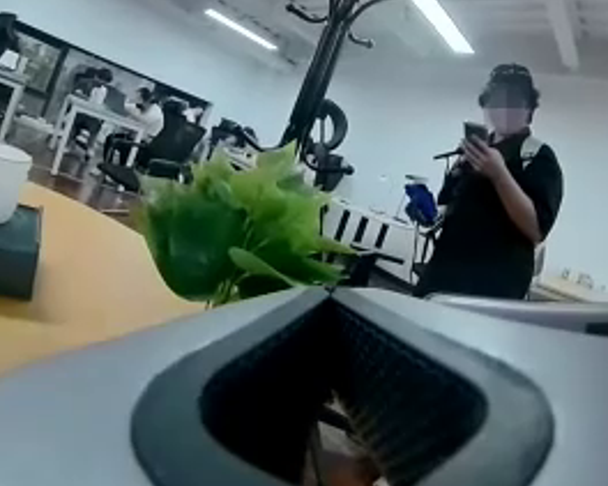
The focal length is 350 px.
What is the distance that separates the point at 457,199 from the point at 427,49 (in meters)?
3.110

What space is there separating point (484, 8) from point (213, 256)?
3.586 meters

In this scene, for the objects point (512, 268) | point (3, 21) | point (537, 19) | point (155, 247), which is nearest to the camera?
point (155, 247)

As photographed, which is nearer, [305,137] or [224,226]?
[224,226]

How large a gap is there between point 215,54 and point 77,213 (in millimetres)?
4512

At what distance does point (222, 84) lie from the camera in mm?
4586

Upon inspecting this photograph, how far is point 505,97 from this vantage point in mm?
994

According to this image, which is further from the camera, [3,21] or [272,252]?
[3,21]

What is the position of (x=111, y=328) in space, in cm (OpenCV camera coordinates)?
(-25.2, 12.5, 45.8)

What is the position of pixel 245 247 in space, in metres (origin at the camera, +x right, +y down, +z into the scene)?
(-0.043, 0.004, 0.266)

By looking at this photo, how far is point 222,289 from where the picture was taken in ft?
0.890

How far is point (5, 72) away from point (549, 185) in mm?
4066

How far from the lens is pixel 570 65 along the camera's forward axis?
8.088 feet

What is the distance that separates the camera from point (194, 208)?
25.7 cm

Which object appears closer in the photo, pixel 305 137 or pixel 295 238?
pixel 295 238

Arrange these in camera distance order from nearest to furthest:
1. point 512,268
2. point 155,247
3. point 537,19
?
point 155,247 → point 512,268 → point 537,19

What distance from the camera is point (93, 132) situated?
390.4 cm

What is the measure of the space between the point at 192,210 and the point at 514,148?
1.126 metres

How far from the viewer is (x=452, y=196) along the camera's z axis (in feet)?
3.968

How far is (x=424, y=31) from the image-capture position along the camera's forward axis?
3137 millimetres

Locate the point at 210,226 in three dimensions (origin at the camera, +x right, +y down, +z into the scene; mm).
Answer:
(-68, -10, 258)

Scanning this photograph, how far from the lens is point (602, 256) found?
2551mm

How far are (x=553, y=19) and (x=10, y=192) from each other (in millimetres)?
3129
